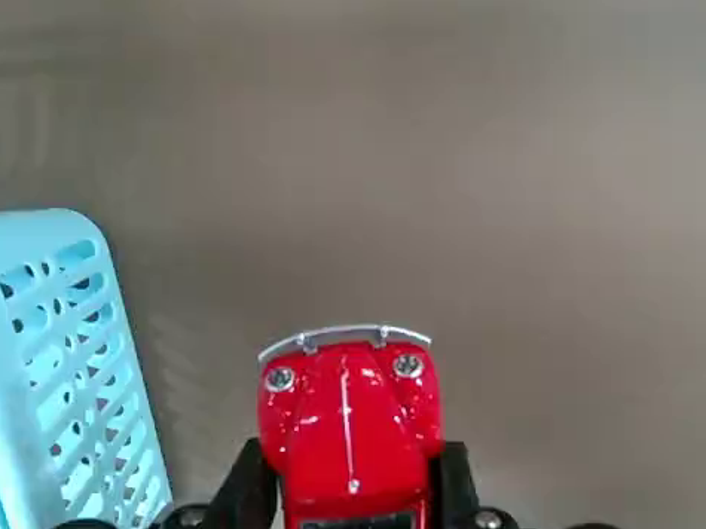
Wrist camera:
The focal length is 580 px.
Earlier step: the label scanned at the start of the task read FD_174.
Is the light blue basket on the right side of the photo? No, it's on the left.
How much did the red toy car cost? The photo can't tell us what the red toy car cost.
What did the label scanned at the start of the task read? The scanned label read FD_174.
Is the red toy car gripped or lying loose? Gripped between black fingers.
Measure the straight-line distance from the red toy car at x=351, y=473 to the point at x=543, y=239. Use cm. 26.2
